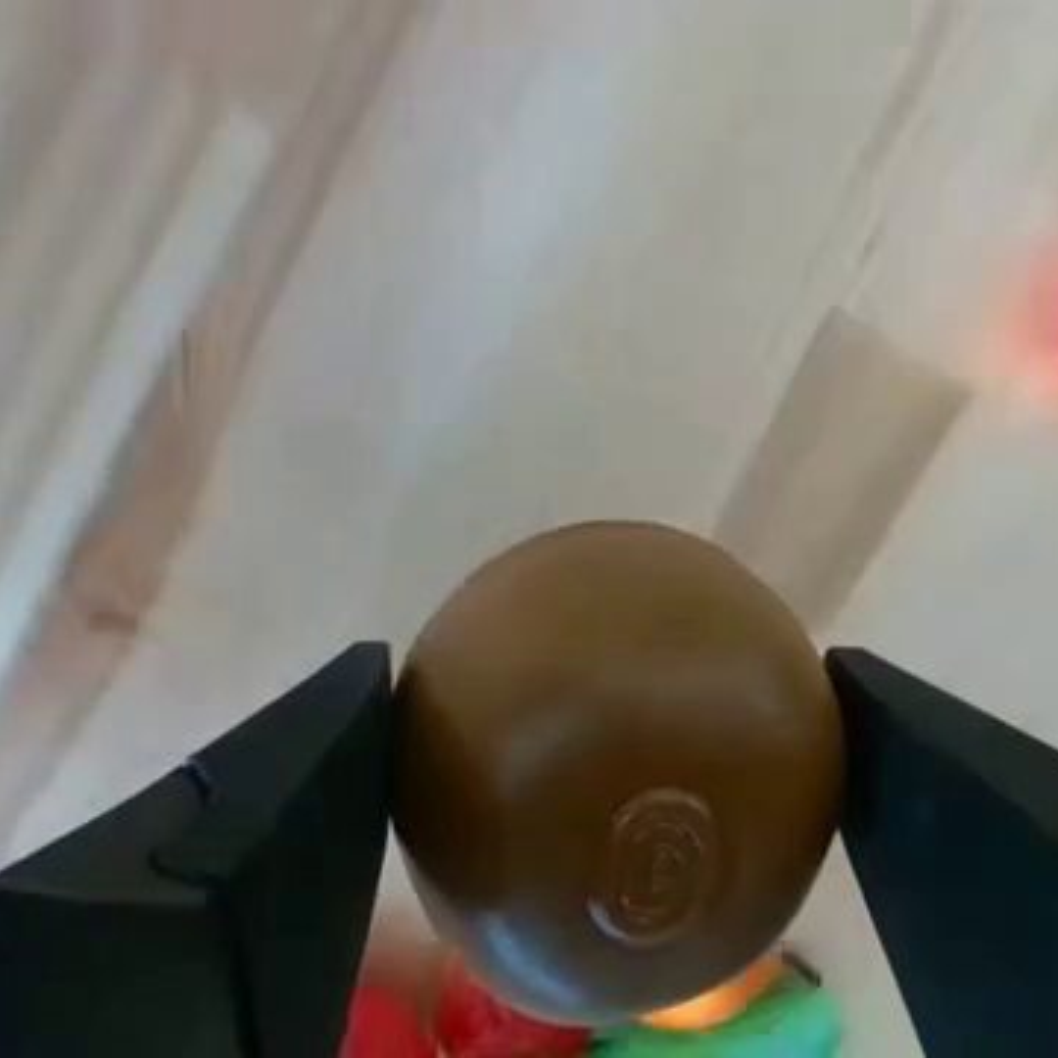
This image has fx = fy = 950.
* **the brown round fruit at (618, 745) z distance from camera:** 3.3in
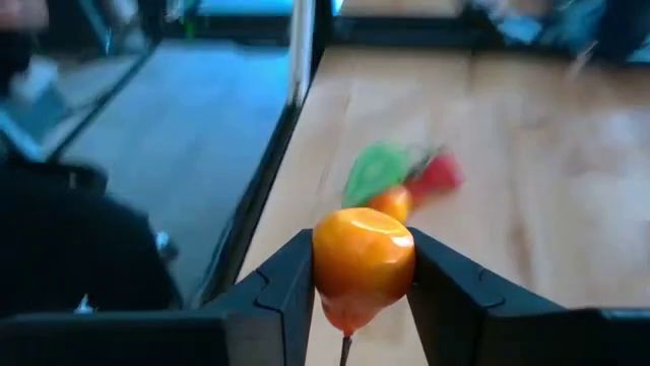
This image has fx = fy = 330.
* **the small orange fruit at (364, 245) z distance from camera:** 3.4in
